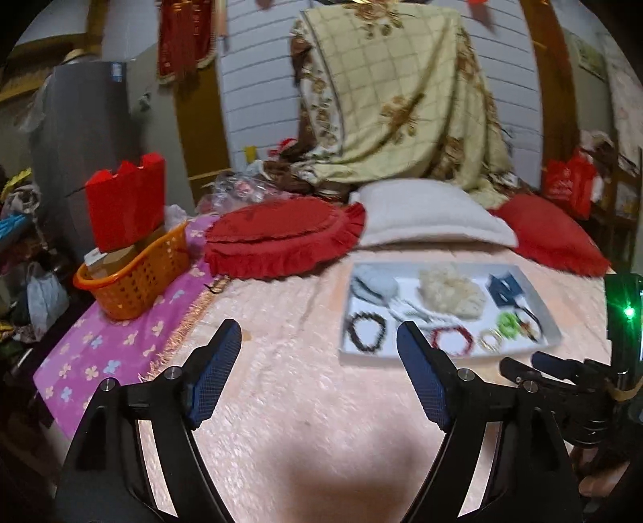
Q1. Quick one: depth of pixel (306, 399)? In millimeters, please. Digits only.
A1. 260

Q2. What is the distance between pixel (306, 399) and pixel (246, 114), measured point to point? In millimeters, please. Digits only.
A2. 1339

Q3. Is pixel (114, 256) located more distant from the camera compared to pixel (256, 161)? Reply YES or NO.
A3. NO

